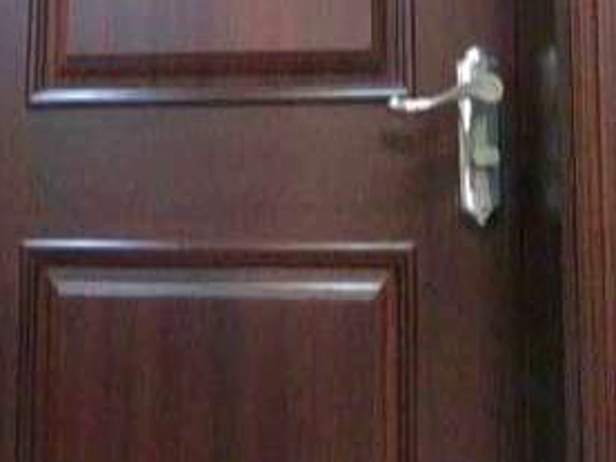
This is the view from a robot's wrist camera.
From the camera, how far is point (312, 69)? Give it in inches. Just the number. 33.5
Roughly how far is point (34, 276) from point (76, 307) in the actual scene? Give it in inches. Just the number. 2.2
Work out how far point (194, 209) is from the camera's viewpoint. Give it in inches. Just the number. 32.3
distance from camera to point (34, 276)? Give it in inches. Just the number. 31.3
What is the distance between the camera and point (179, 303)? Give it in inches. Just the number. 31.7
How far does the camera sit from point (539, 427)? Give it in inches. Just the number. 30.7
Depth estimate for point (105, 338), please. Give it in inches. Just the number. 31.2
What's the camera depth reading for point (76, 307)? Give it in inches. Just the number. 31.3
